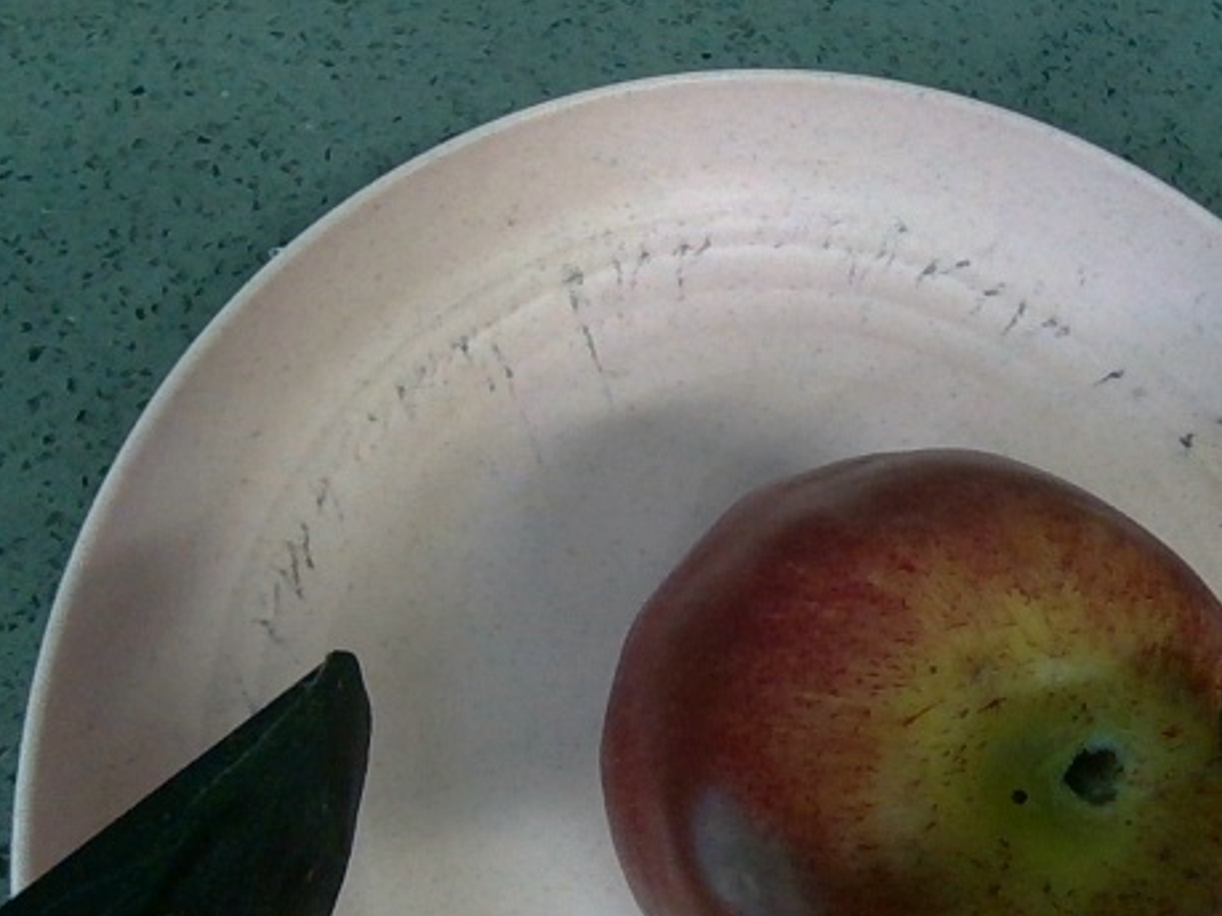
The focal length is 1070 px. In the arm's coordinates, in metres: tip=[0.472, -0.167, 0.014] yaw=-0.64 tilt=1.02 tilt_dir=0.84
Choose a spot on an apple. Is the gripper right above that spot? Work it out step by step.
Apple: pixel (930, 842)
Spot straight below the gripper: (778, 704)
Gap right in the image ≈ 0.014 m
Gap up in the image ≈ -0.013 m
Image right, in the arm's axes = (cos(yaw), sin(yaw)) = (cos(-0.64), sin(-0.64)) = (0.802, -0.597)
Image up, in the arm's axes = (-sin(yaw), cos(yaw)) = (0.597, 0.802)
Move = gap right × image right + gap up × image up = 0.014 × (0.802, -0.597) + (-0.013) × (0.597, 0.802) = (0.003, -0.019) m
New position = tip + move = (0.472, -0.167) + (0.003, -0.019) = (0.475, -0.186) m
Distance to move = √(0.003² + (-0.019)²) = 0.019 m
Lined up (within 0.02 m)? 0.019 < 0.02, so yes
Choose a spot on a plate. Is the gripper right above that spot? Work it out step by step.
Plate: pixel (432, 456)
Spot straight below the gripper: (778, 704)
Gap right in the image ≈ -0.042 m
Gap up in the image ≈ 0.056 m
Image right, in the arm's axes = (cos(yaw), sin(yaw)) = (cos(-0.64), sin(-0.64)) = (0.802, -0.597)
Image up, in the arm's axes = (-sin(yaw), cos(yaw)) = (0.597, 0.802)
Move = gap right × image right + gap up × image up = -0.042 × (0.802, -0.597) + 0.056 × (0.597, 0.802) = (0.000, 0.070) m
New position = tip + move = (0.472, -0.167) + (0.000, 0.070) = (0.472, -0.097) m
Distance to move = √(0.000² + 0.070²) = 0.070 m
Lined up (within 0.02 m)? 0.070 ≥ 0.02, so no
